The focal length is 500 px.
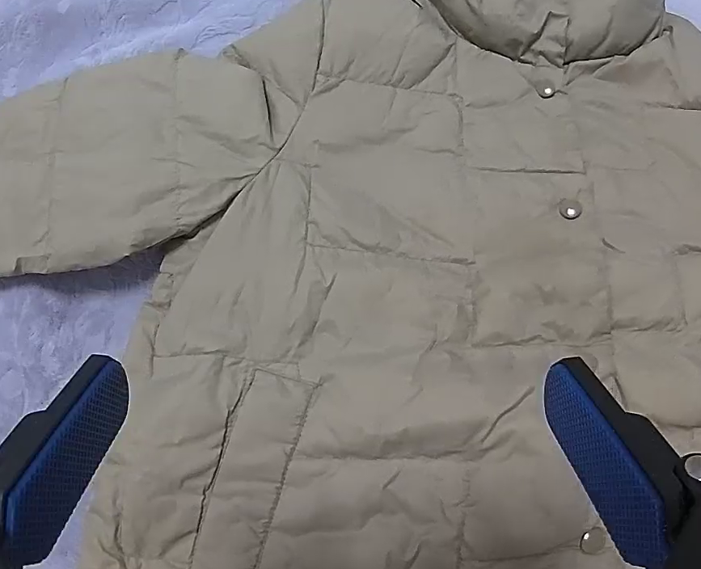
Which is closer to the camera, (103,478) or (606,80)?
(103,478)

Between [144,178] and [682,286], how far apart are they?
36.2 cm

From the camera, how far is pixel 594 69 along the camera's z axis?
33.6 centimetres

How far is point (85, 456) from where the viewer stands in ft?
0.29

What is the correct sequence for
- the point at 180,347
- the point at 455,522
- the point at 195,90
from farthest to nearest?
the point at 195,90 → the point at 180,347 → the point at 455,522

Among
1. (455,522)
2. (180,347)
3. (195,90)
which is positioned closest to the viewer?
(455,522)

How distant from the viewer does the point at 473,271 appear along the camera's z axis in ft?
0.96

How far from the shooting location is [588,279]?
27.7 centimetres

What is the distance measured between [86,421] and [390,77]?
31.1cm

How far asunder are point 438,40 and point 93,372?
1.081 feet

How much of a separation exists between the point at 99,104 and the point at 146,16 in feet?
0.41

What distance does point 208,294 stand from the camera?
11.41 inches

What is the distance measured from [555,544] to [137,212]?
1.029 ft

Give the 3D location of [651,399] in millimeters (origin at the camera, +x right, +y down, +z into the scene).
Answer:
(175, 73, 250)

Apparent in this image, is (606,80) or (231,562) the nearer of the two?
(231,562)

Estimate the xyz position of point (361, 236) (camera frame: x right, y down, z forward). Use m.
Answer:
(0.007, -0.029, 0.301)

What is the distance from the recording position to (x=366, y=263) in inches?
11.59

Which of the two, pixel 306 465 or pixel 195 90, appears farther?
pixel 195 90

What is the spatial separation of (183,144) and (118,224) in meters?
0.07

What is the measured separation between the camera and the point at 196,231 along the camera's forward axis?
30.7cm

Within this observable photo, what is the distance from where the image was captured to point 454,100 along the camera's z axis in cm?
33.4

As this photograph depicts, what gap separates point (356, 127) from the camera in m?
0.32

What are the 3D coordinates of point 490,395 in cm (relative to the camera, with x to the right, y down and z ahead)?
(7.4, 6.1, 25.5)
